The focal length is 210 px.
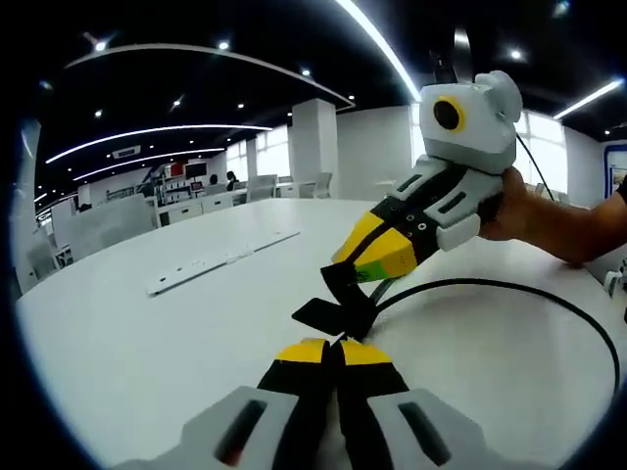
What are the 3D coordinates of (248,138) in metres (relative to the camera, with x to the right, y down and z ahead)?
(-2.529, -3.254, 5.630)

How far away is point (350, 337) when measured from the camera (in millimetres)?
134

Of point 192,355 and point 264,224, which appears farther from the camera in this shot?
point 264,224

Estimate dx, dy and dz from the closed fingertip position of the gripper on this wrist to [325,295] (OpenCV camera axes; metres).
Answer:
(0.000, 0.000, 0.066)

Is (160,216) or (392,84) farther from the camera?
(392,84)

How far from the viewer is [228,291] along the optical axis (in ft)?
0.66

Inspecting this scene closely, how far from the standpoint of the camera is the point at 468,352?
0.332 ft

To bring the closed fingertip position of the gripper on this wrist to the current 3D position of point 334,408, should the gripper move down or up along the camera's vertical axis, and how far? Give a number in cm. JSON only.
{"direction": "down", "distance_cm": 3.7}

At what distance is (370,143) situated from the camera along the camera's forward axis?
455.0 cm

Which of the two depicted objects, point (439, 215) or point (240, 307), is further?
point (240, 307)

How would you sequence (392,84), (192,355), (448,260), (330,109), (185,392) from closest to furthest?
(185,392) → (192,355) → (448,260) → (392,84) → (330,109)

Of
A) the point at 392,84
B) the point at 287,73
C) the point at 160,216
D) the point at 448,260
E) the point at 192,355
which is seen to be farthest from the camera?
the point at 392,84

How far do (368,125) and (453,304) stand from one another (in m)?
5.25

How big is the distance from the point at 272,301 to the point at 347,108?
17.896 ft

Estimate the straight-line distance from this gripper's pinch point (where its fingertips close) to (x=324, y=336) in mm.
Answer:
22

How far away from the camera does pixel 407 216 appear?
126 millimetres

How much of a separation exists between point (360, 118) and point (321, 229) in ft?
16.95

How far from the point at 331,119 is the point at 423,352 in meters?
4.86

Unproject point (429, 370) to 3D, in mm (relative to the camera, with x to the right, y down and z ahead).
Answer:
(61, 78, 97)

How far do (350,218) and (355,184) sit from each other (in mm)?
4785

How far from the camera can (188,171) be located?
3.87 metres

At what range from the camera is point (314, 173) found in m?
4.15

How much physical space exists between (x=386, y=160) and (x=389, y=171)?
0.29m

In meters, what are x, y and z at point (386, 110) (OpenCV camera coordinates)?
(1.396, -3.148, 4.108)

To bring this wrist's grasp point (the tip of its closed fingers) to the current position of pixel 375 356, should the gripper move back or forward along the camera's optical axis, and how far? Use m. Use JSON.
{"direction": "back", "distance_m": 0.042}

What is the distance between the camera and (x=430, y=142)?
0.13 meters

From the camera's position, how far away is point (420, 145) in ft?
12.98
